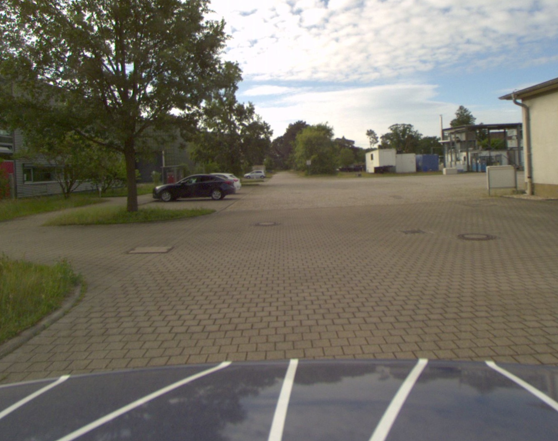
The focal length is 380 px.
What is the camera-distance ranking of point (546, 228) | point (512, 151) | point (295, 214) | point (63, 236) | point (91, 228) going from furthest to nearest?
point (512, 151) > point (295, 214) > point (91, 228) > point (63, 236) > point (546, 228)

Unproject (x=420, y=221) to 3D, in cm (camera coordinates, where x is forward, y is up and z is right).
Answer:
(1224, -1, 457)

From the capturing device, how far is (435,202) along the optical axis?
17.2 meters

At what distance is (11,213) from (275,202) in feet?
36.7

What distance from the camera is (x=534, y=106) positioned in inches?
552

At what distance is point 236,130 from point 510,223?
3410 centimetres

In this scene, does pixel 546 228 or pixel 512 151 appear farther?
pixel 512 151

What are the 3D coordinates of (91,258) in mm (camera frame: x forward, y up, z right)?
(8374, -745, -3907)

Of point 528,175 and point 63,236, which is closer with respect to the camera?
point 63,236

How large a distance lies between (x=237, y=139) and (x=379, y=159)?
23929mm

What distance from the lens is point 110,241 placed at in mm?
10220

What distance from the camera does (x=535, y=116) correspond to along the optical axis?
14074 millimetres

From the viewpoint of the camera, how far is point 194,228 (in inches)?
476

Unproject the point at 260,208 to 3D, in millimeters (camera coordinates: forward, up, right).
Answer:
(16612, 562, -744)

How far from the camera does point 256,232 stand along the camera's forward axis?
1084 cm

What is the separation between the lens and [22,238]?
36.2 ft

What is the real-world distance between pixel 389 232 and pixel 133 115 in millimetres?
8140

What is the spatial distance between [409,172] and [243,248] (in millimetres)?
52711

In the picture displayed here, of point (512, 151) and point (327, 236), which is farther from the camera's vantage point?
point (512, 151)

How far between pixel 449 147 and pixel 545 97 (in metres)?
49.0

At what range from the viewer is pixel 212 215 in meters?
14.6

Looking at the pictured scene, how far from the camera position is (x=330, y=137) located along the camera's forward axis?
76.6 meters

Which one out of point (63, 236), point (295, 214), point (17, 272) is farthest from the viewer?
point (295, 214)
